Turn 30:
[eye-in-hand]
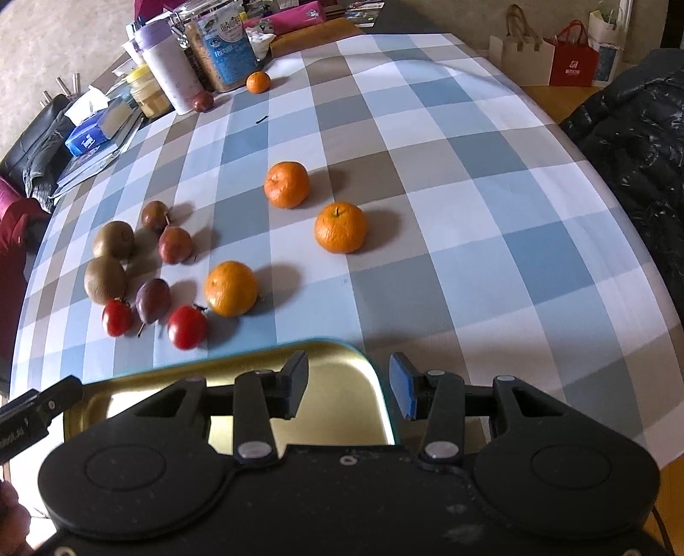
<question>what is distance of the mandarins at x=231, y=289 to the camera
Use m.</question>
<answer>0.224</answer>
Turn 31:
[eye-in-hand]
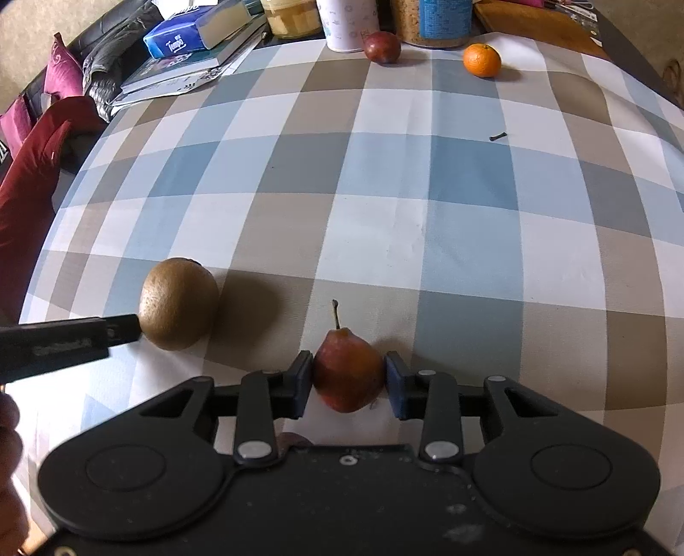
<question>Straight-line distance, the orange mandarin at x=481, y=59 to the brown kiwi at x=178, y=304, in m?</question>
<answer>0.319</answer>
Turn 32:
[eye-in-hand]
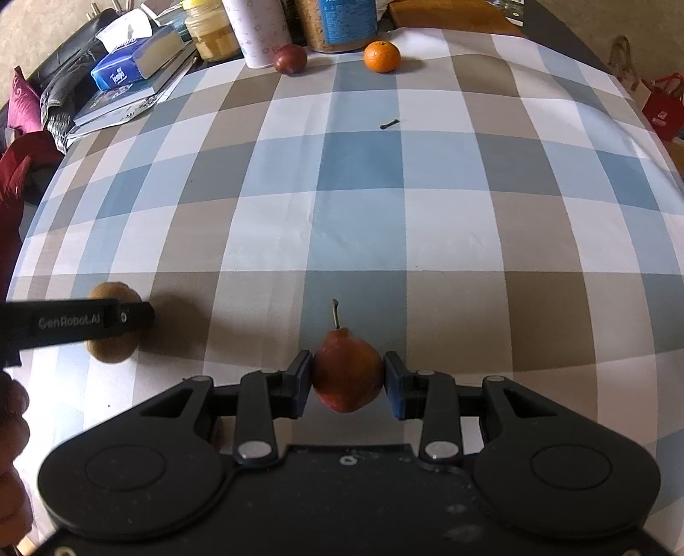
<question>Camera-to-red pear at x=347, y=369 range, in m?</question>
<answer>0.127</answer>
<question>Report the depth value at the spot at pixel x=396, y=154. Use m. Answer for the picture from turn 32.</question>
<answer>0.234</answer>
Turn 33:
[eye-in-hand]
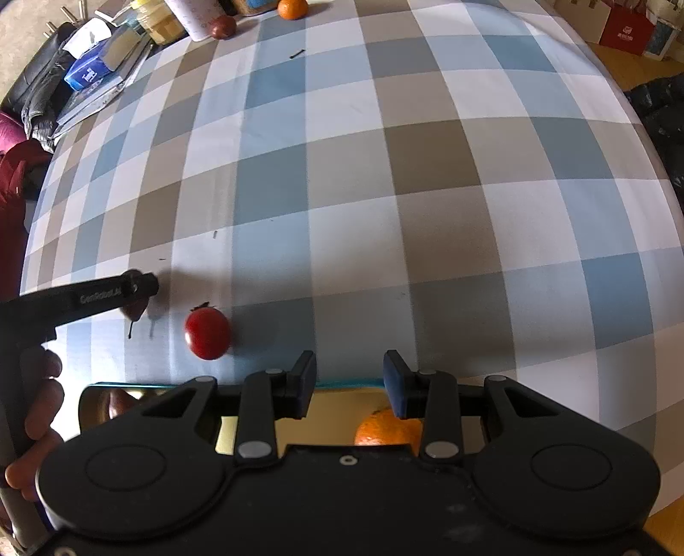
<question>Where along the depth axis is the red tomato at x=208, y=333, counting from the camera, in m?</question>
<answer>0.195</answer>
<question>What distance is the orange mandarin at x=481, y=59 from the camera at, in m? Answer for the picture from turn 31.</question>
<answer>0.228</answer>
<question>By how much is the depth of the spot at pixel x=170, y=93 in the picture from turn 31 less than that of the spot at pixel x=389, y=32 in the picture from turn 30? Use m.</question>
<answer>0.133</answer>
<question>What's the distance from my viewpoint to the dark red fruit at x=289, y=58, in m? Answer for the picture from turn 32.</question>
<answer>0.277</answer>
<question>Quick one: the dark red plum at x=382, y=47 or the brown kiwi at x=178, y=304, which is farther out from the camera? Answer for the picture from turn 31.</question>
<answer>dark red plum</answer>
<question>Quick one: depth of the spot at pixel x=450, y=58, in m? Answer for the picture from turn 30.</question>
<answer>0.383</answer>
